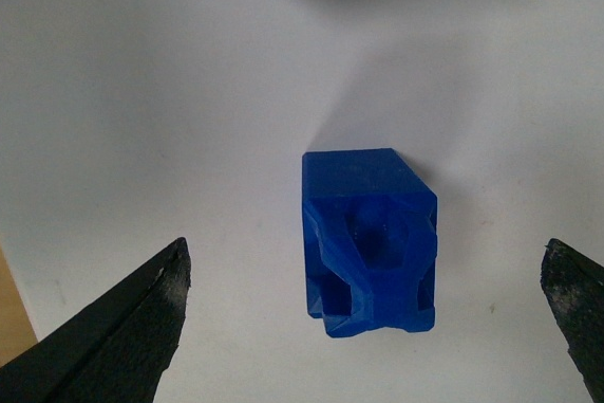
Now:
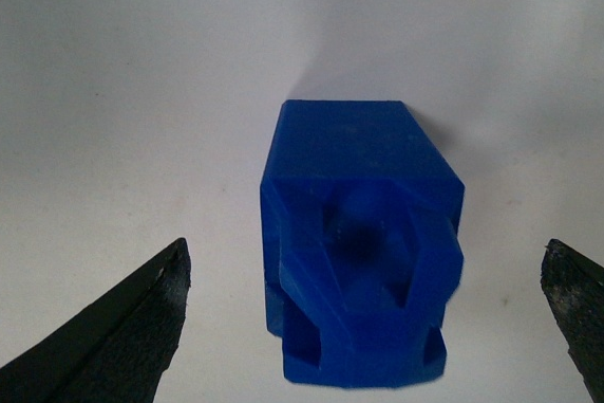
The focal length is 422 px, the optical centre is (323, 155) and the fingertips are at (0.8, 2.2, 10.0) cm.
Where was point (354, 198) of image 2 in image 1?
[364, 209]
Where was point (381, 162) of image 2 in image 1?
[380, 185]
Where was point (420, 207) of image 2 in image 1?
[405, 210]
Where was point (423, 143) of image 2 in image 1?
[409, 173]
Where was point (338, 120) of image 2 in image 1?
[346, 162]
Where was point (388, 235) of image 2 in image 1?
[388, 234]
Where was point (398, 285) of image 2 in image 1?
[398, 260]
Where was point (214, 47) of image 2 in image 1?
[251, 117]
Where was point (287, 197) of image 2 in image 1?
[320, 209]
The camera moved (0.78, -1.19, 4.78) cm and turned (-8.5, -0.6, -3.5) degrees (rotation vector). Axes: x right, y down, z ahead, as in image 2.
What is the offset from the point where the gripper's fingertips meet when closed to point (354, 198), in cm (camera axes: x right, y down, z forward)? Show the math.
Same point in image 1: (364, 209)
Lens distortion: small
Without the rotation = (364, 209) rotated by (8.5, 0.6, 3.5) degrees = (367, 149)
Disparity in y = 149 − 198 = -49 px
Pixels from centre = 149 − 155 = -6 px
Depth = (focal length × move down − pixels from centre × move ahead) / disparity = (422 × (-1.19) − (-6) × 4.78) / (-49) = (-502.18 − (-28.68)) / (-49) = -473.5 / (-49) = 9.7 cm
Right of the camera = (x − centre x) × depth / focal length = (354 − 323) × 9.7 / 422 = 0.7 cm
Down from the camera = (y − centre y) × depth / focal length = (198 − 155) × 9.7 / 422 = 1.0 cm
From the fingertips = (right, down, depth) − fingertips = (0.7, 1.0, 9.7) − (0.8, 2.2, 10.0) = (-0.1, -1.2, -0.3) cm
Would the fingertips close on that exact spot? maybe
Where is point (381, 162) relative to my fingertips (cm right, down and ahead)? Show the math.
Same point in image 1: (380, 185)
Lens distortion: small
Without the rotation = (380, 185) rotated by (8.5, 0.6, 3.5) degrees = (384, 126)
Disparity in y = 126 − 162 = -36 px
Pixels from centre = 126 − 155 = -29 px
Depth = (focal length × move down − pixels from centre × move ahead) / disparity = (422 × (-1.19) − (-29) × 4.78) / (-36) = (-502.18 − (-138.62)) / (-36) = -363.56 / (-36) = 10.1 cm
Right of the camera = (x − centre x) × depth / focal length = (381 − 323) × 10.1 / 422 = 1.4 cm
Down from the camera = (y − centre y) × depth / focal length = (162 − 155) × 10.1 / 422 = 0.2 cm
From the fingertips = (right, down, depth) − fingertips = (1.4, 0.2, 10.1) − (0.8, 2.2, 10.0) = (0.6, -2.0, 0.1) cm
Would the fingertips close on that exact spot? maybe
